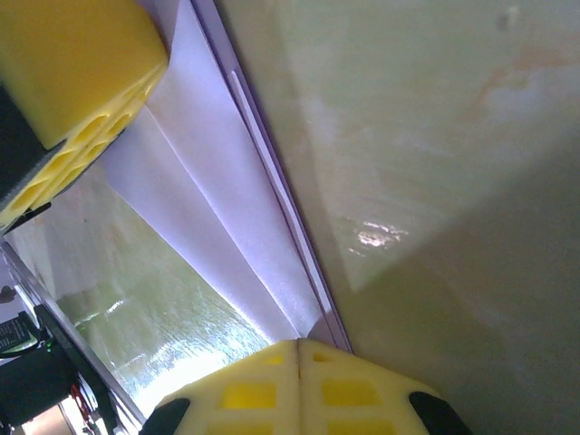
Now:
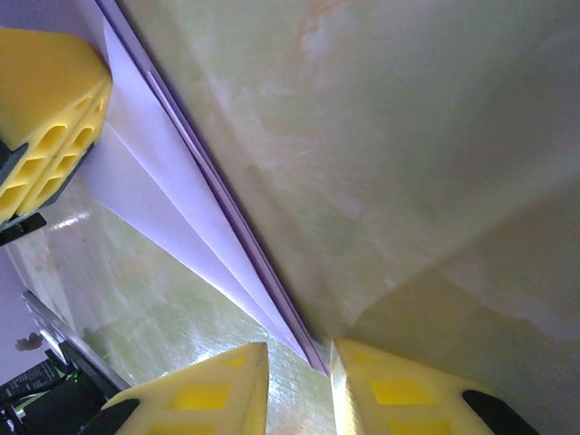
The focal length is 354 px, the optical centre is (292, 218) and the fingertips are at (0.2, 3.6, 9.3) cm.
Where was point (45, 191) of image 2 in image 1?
[64, 181]
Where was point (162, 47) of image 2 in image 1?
[254, 47]
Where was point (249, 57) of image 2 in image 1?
[389, 92]
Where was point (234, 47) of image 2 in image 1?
[366, 73]
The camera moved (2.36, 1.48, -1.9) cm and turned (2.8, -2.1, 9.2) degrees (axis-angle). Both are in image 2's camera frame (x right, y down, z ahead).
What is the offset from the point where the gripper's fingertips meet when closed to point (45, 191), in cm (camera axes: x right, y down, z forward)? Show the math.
Same point in image 1: (64, 181)
Lens distortion: small
Without the rotation = (64, 181) rotated by (-2.8, 2.1, -9.2) degrees = (81, 234)
Disparity in y = 234 − 191 = 43 px
Pixels from centre = 234 − 218 = 16 px
Depth = (focal length × move down − pixels from centre × move ahead) / disparity = (354 × 1.48 − 16 × (-1.9)) / 43 = (523.92 − (-30.4)) / 43 = 554.32 / 43 = 12.9 cm
Right of the camera = (x − centre x) × depth / focal length = (45 − 292) × 12.9 / 354 = -9.0 cm
Down from the camera = (y − centre y) × depth / focal length = (191 − 218) × 12.9 / 354 = -1.0 cm
From the fingertips = (right, down, depth) − fingertips = (-9.0, -1.0, 12.9) − (0.2, 3.6, 9.3) = (-9.2, -4.6, 3.6) cm
Between the fingers? no
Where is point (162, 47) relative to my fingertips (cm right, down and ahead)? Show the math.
Same point in image 1: (254, 47)
Lens distortion: small
Without the rotation = (254, 47) rotated by (-2.8, 2.1, -9.2) degrees = (243, 75)
Disparity in x = 243 − 162 = 81 px
Pixels from centre = 243 − 292 = -49 px
Depth = (focal length × move right − pixels from centre × move ahead) / disparity = (354 × 2.36 − (-49) × (-1.9)) / 81 = (835.44 − 93.1) / 81 = 742.34 / 81 = 9.2 cm
Right of the camera = (x − centre x) × depth / focal length = (162 − 292) × 9.2 / 354 = -3.4 cm
Down from the camera = (y − centre y) × depth / focal length = (47 − 218) × 9.2 / 354 = -4.4 cm
From the fingertips = (right, down, depth) − fingertips = (-3.4, -4.4, 9.2) − (0.2, 3.6, 9.3) = (-3.6, -8.0, -0.1) cm
Between the fingers? no
